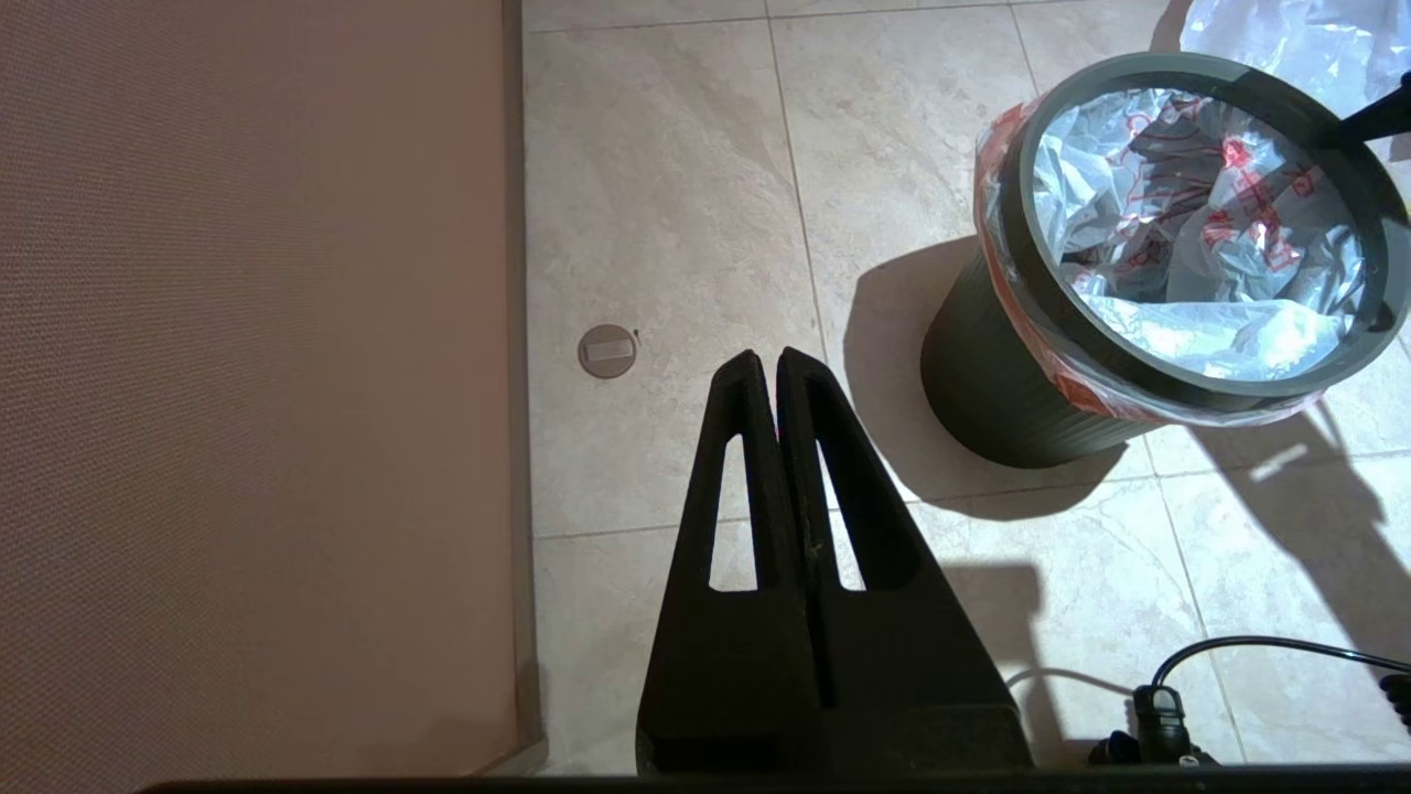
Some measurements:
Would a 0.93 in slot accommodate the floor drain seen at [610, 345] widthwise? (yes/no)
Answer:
No.
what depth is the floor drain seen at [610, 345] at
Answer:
Approximately 731 mm.
